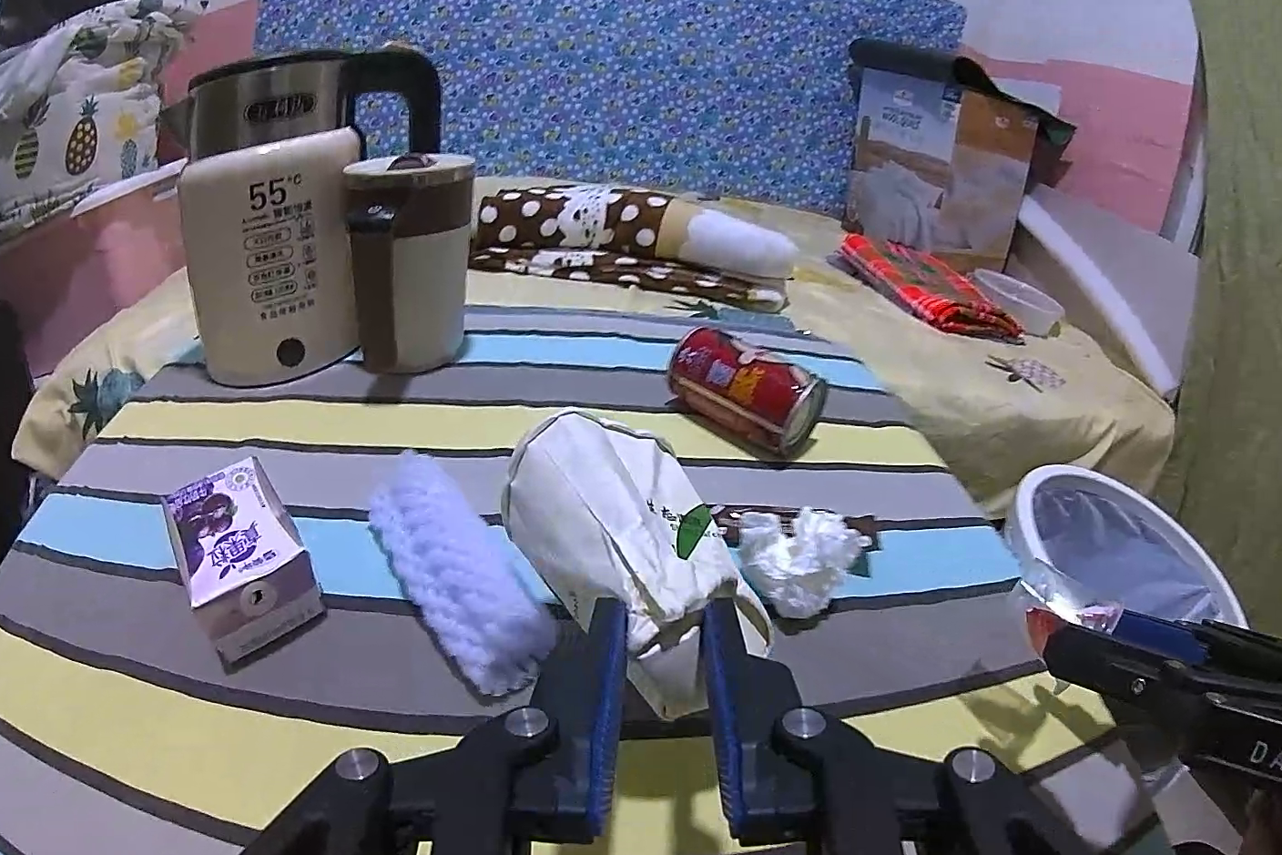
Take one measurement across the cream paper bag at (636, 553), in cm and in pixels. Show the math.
Real size ≈ 4.5 cm
Edges: (565, 607), (704, 502)
Size in pixels = √((704 − 565)² + (607 − 502)²) = 174 px
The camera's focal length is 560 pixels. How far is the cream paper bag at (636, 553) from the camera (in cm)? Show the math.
Depth = focal length × real size ÷ size in pixels = 560 × 4.5 ÷ 174 = 14.5 cm
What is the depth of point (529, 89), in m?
1.101
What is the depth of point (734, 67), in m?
1.154
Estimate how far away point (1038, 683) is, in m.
0.204
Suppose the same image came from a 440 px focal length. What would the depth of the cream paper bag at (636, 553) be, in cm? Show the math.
Depth = focal length × real size ÷ size in pixels = 440 × 4.5 ÷ 174 = 11.4 cm
